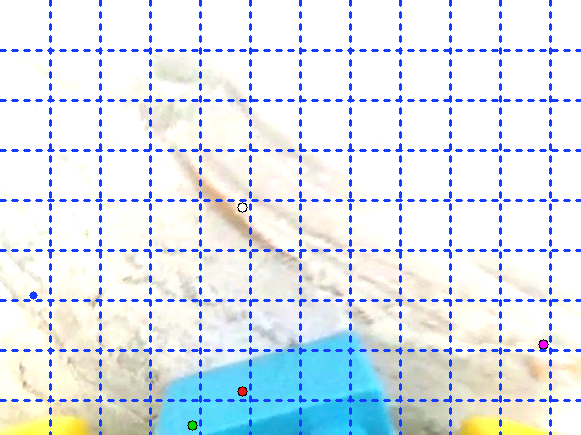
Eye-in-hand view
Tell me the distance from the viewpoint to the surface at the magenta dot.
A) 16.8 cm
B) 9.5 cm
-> B) 9.5 cm
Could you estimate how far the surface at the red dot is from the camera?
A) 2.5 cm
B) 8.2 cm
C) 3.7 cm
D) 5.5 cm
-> B) 8.2 cm
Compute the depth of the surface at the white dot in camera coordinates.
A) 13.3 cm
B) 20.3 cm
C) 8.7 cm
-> C) 8.7 cm
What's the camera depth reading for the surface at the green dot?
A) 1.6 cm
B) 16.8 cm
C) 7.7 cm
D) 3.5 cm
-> C) 7.7 cm
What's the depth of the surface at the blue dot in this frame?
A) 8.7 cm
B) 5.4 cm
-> A) 8.7 cm
